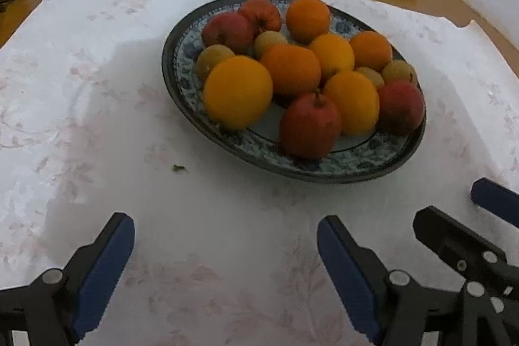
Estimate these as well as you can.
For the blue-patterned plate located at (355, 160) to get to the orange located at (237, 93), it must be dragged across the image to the left.
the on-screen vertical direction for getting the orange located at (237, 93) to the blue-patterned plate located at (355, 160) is down
